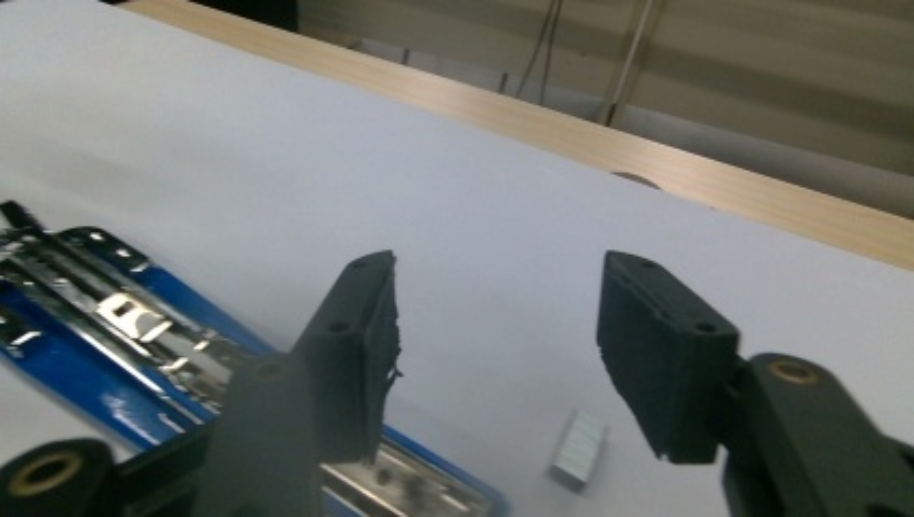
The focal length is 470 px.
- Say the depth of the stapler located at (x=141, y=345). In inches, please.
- 5.9 in
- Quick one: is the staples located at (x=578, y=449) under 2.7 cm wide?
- yes
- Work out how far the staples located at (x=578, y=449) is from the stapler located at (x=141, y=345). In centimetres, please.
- 15.0 cm
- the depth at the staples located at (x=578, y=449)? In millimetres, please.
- 165 mm
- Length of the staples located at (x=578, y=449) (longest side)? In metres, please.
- 0.027 m
